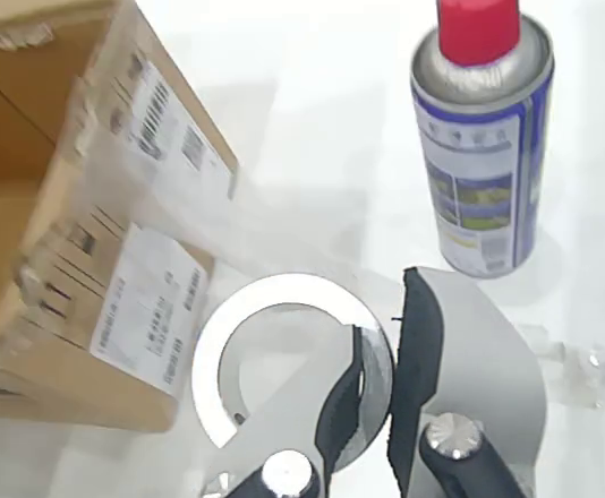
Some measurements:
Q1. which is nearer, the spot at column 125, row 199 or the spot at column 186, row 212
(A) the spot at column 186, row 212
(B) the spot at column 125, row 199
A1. (B)

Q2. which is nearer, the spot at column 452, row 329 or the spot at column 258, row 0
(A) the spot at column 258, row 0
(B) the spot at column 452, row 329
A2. (B)

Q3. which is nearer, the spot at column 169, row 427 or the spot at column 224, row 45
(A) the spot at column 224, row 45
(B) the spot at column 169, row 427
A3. (B)

